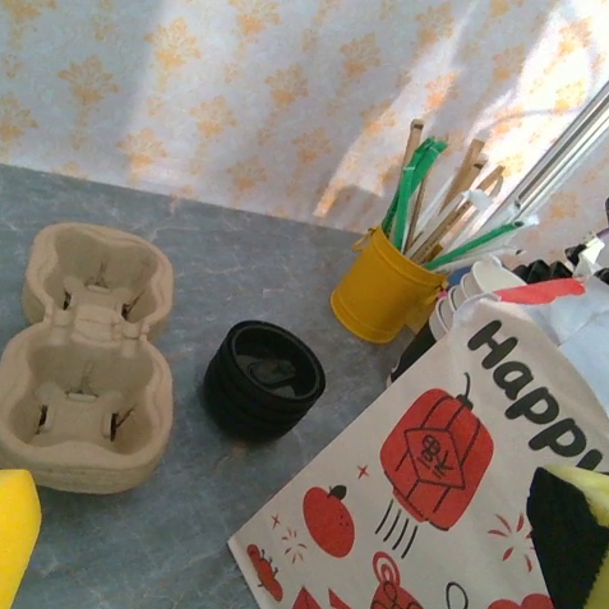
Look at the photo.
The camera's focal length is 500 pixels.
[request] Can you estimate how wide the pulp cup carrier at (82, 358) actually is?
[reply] 10.2 cm.
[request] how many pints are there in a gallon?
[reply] eight pints
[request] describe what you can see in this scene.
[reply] a grey surface holds a moulded pulp cup carrier, a stack of black lids and a small bucket full of straws and wooden sticks. on the right there's a cream bag or cloth with red festive drawings, with some stacked cups behind it. the wall at the back has a pale pattern with yellow-orange motifs.
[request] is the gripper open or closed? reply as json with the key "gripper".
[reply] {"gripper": "open"}
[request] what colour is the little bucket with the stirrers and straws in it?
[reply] it's yellow.
